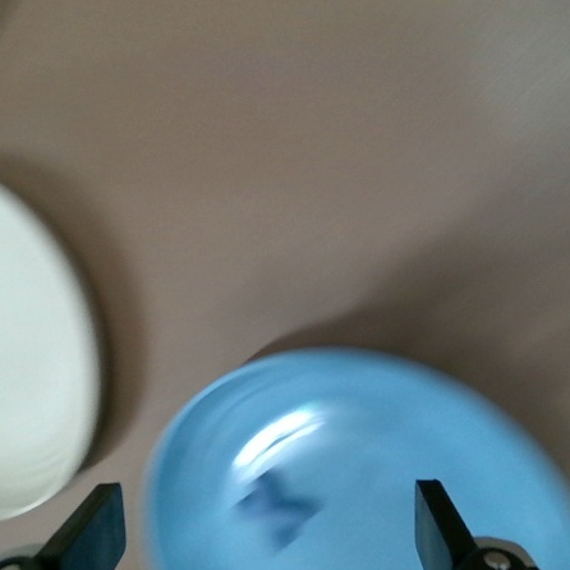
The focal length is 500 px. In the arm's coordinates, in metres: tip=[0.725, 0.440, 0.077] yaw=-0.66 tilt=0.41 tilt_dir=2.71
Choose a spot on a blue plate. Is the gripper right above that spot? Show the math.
Blue plate: pixel (280, 508)
Spot straight below the gripper: (343, 403)
Offset right in the image ≈ -0.036 m
Offset up in the image ≈ -0.066 m
Image right, in the arm's axes = (cos(yaw), sin(yaw)) = (cos(-0.66), sin(-0.66)) = (0.790, -0.613)
Image up, in the arm's axes = (-sin(yaw), cos(yaw)) = (0.613, 0.790)
Move = offset right * image right + offset up * image up = -0.036 * (0.790, -0.613) + (-0.066) * (0.613, 0.790) = (-0.069, -0.030) m
New position = tip + move = (0.725, 0.440) + (-0.069, -0.030) = (0.656, 0.410) m
Length of the move = sqrt((-0.069)^2 + (-0.030)^2) = 0.075 m
Lined up (within 0.02 m)? 0.075 >= 0.02, so no
